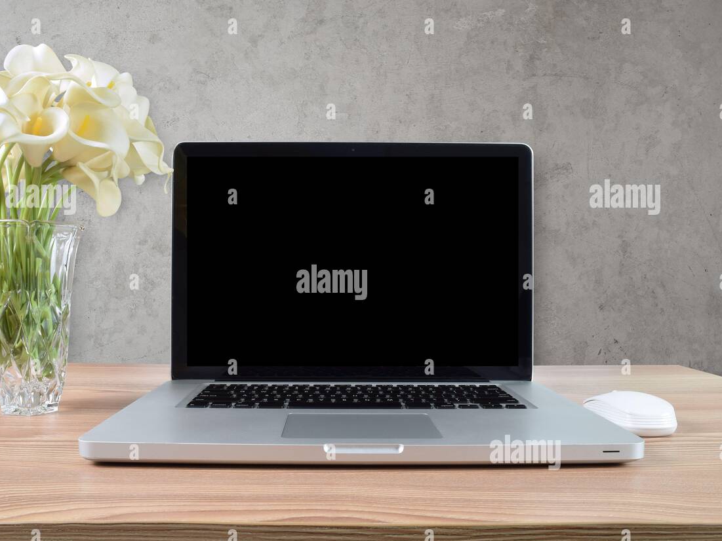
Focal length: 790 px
The laptop screen near (x=352, y=266) or the white computer mouse: which one is farther away from the camera?
the laptop screen

What is the distance between the white computer mouse near (x=635, y=412) and the laptop keyboard near (x=353, y=396), measured point to point in centimeters? No need to be exact.
roughly 20 centimetres

Check the length of the laptop screen near (x=352, y=266). (in centimeters) No need to be exact.
roughly 30 centimetres

